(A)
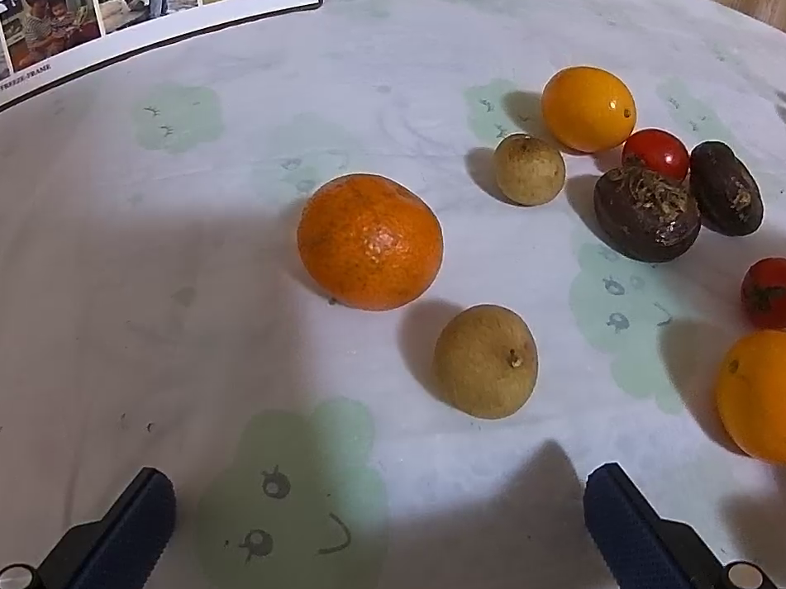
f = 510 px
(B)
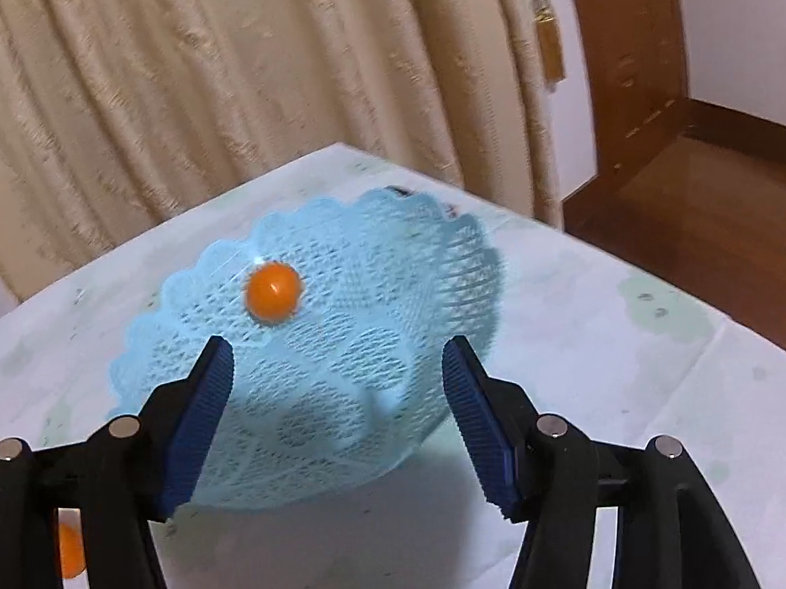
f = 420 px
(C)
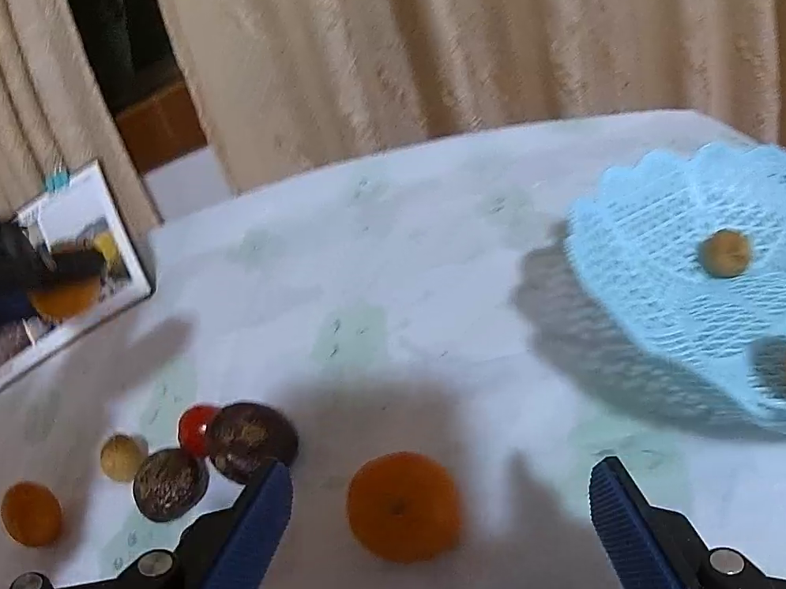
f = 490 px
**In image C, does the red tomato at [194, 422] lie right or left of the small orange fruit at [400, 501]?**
left

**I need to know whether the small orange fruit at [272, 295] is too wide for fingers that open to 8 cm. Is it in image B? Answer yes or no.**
no

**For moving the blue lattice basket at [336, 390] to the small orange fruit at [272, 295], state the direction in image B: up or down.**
up

